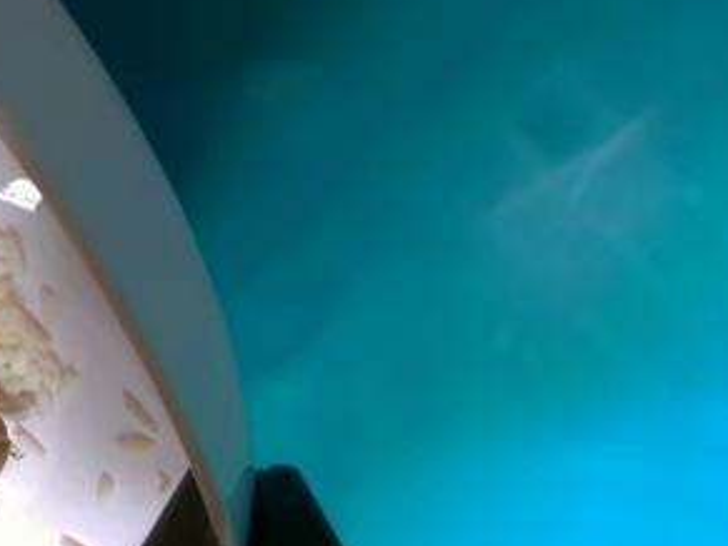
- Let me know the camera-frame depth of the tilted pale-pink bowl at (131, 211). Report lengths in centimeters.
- Roughly 6.3 centimeters from the viewpoint.
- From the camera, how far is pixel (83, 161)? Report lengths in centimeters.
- 5.8 centimeters or so.
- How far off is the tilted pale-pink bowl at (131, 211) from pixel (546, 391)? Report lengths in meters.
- I get 0.108 meters.
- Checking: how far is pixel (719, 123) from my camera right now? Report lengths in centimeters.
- The camera is 11.5 centimeters from pixel (719, 123).
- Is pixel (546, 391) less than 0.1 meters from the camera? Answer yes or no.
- No
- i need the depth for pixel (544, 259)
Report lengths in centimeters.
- 13.5 centimeters, roughly.
